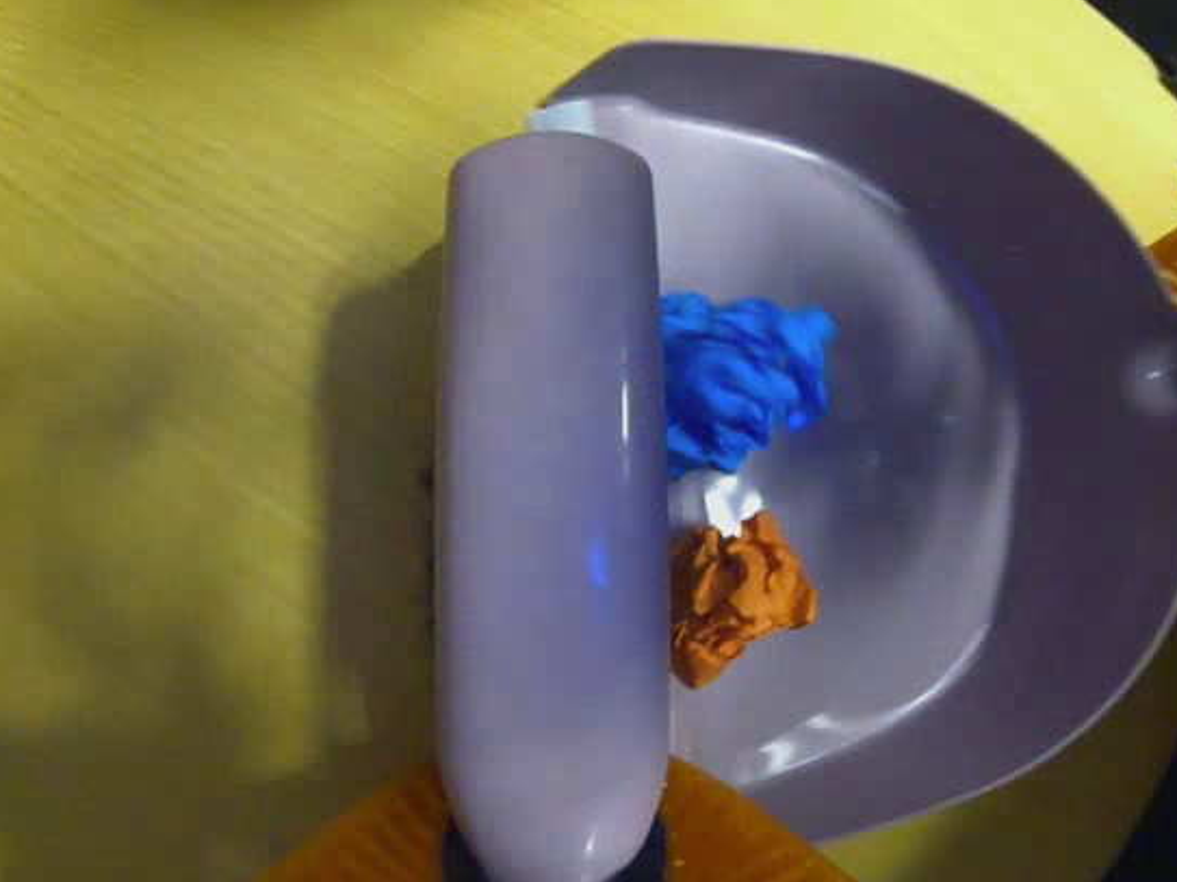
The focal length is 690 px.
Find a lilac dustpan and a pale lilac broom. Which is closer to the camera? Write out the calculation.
Lilac dustpan: pixel (1004, 434), depth ≈ 17.9 cm
Pale lilac broom: pixel (553, 475), depth ≈ 10.9 cm
Compare the depths: 10.9 < 17.9
Closer: pale lilac broom
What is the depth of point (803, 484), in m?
0.167
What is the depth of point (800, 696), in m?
0.159
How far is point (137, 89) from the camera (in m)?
0.154
